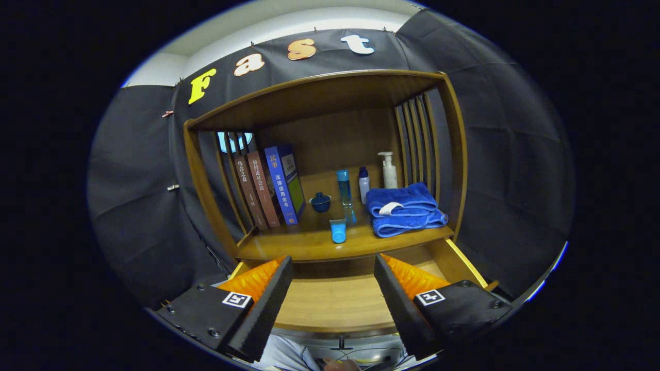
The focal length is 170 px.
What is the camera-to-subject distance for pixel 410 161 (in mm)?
504

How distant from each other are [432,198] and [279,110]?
467 mm

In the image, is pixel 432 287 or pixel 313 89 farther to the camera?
pixel 313 89

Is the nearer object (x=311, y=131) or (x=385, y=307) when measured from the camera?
(x=385, y=307)

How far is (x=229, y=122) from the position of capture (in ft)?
1.100

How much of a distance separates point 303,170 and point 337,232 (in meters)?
0.353

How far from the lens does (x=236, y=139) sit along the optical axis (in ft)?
1.462

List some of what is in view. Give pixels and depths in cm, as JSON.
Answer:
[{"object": "tall blue bottle", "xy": [344, 189], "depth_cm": 54.0}, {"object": "small lidded bowl", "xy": [320, 202], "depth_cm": 53.3}, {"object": "small blue cup", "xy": [338, 230], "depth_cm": 37.3}, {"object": "folded blue towel", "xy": [405, 209], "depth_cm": 35.3}, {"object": "drawer", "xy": [334, 299], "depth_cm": 31.0}, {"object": "white pump bottle", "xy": [388, 170], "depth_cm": 51.4}]

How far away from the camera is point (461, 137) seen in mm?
223

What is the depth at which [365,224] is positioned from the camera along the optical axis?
0.430m

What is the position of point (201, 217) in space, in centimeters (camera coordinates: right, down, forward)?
(-100.7, 22.1, 98.7)

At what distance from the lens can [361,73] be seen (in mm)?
219

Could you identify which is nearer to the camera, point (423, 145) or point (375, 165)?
point (423, 145)

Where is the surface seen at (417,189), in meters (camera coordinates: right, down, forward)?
(0.228, -0.010, 0.420)

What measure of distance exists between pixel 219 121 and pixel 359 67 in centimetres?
96.6

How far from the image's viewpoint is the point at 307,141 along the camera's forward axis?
0.594 meters

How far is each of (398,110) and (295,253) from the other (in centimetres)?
61.1

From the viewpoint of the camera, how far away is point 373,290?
315 mm
